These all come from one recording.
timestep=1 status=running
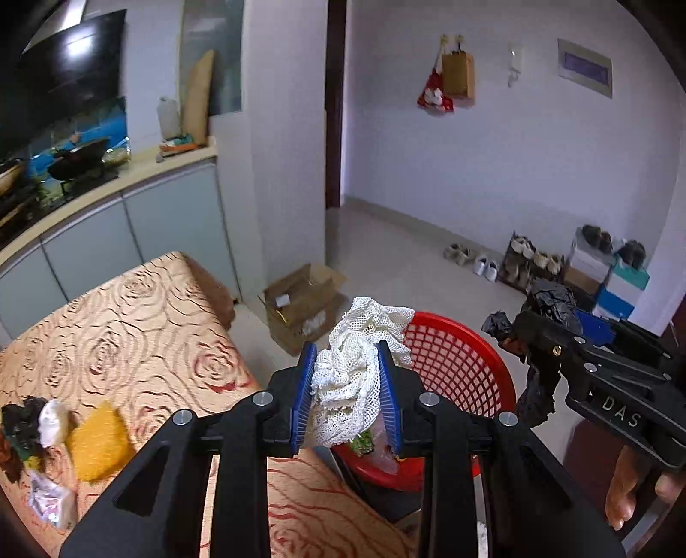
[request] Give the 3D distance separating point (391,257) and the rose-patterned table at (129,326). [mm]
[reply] About 1558 millimetres apart.
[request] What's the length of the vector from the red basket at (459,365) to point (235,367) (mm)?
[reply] About 261 millimetres, straight-line.
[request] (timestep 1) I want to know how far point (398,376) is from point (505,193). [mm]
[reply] It comes to 1815 millimetres.
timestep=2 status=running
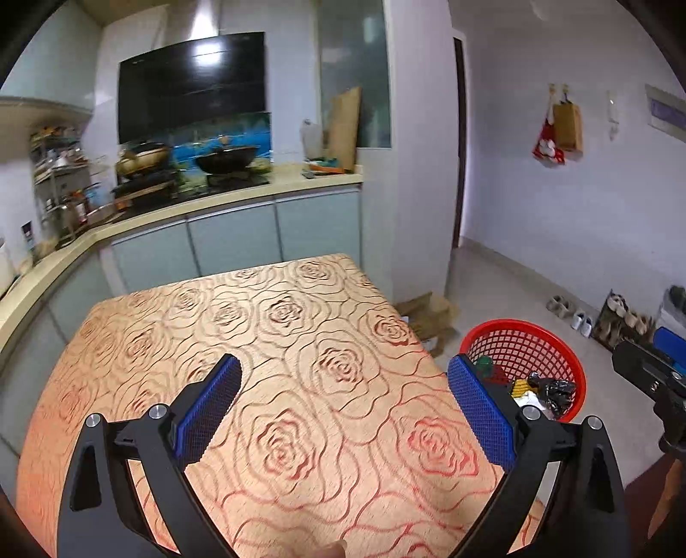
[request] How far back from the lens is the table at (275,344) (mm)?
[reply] The table at (275,344) sits about 344 millimetres away.
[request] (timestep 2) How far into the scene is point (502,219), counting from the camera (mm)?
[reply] 1878 millimetres from the camera.
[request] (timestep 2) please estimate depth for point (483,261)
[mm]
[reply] Its depth is about 2053 millimetres.
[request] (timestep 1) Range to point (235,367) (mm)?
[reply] Depth: 233 millimetres.
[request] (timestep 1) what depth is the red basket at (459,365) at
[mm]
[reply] It's roughly 301 millimetres from the lens.
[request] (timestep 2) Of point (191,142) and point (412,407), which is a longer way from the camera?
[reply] Point (191,142), it's more distant.
